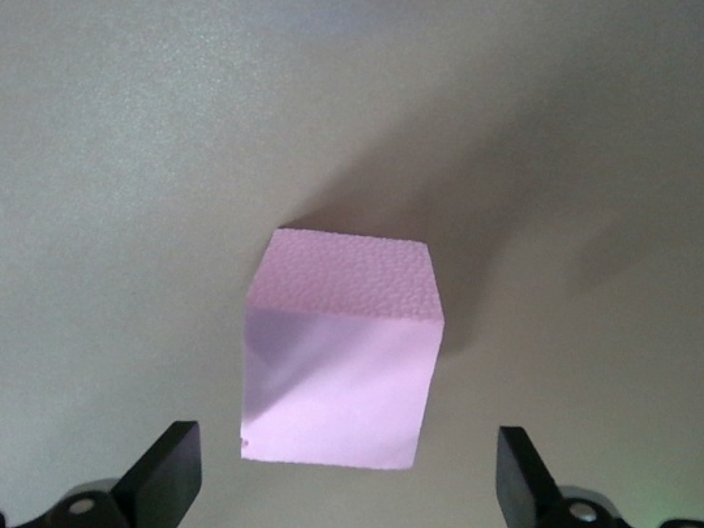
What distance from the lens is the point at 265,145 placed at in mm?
187

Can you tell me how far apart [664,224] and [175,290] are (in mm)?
201

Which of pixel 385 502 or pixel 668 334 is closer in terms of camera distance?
pixel 668 334

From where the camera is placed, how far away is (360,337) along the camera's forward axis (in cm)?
15.1

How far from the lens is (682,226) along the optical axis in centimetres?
19.4

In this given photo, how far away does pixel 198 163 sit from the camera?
19.1 centimetres

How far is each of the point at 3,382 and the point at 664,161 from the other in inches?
11.73

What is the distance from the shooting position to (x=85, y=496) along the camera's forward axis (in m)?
0.110

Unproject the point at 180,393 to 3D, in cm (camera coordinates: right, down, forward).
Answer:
(-7.9, 6.0, 23.9)

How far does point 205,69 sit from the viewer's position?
0.578ft

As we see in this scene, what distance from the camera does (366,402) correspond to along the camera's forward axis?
0.162 meters

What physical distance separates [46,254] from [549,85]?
0.205 metres

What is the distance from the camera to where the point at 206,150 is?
0.188 meters

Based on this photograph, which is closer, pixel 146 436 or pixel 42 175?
pixel 42 175

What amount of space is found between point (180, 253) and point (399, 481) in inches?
6.27

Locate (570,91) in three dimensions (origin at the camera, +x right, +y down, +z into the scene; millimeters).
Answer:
(78, -61, 174)

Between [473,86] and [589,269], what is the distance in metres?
0.090

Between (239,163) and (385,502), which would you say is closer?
(239,163)

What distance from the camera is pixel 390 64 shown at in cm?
17.3

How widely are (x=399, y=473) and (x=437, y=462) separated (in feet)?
0.068

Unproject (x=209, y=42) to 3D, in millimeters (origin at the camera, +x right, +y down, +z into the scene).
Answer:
(-48, -75, 172)

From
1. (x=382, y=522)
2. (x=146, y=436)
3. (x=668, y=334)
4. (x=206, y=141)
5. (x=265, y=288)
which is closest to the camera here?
(x=265, y=288)

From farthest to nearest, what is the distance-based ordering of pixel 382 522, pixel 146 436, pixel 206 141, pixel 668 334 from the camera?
pixel 382 522 > pixel 146 436 > pixel 668 334 > pixel 206 141
